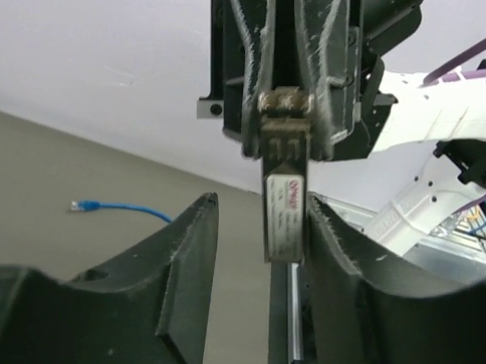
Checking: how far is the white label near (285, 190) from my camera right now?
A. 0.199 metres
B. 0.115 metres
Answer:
B
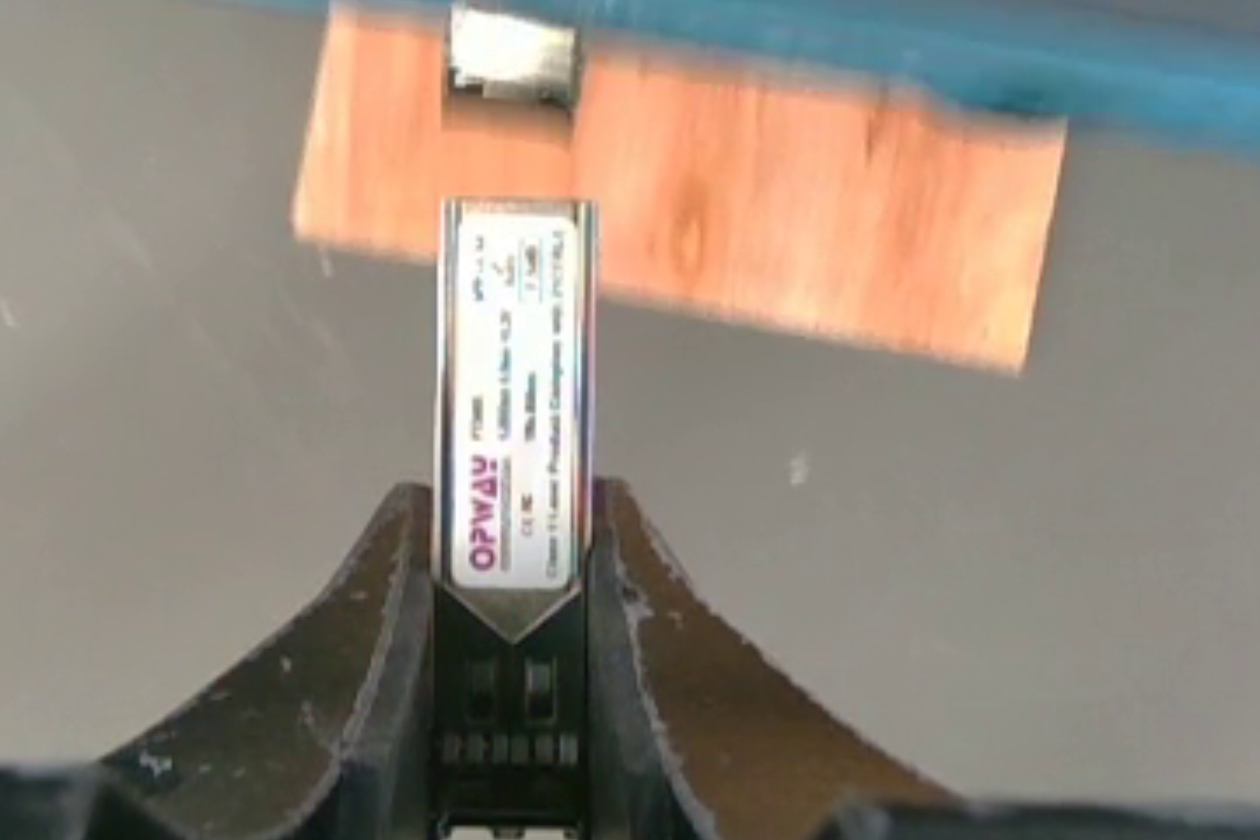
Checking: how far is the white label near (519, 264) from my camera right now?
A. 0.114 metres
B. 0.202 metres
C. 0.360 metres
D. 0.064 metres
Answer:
A
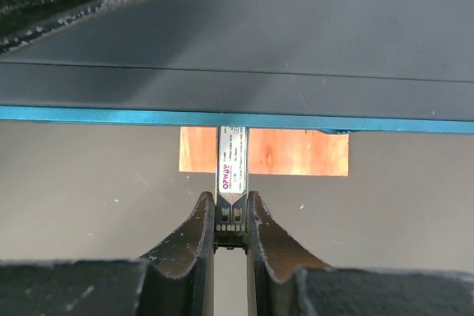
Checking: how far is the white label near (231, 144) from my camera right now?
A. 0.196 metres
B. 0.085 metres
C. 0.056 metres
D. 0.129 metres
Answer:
D
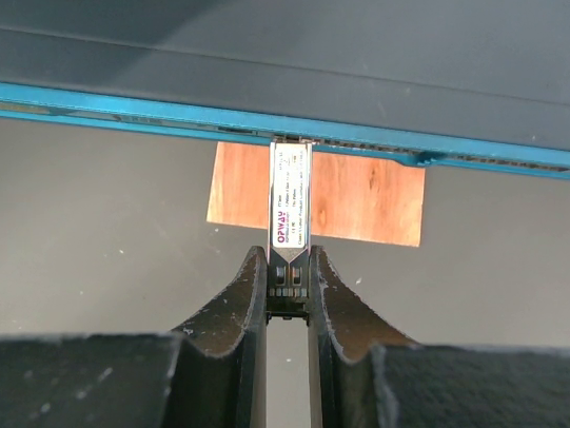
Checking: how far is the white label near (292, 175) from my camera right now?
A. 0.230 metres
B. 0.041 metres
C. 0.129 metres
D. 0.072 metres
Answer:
C
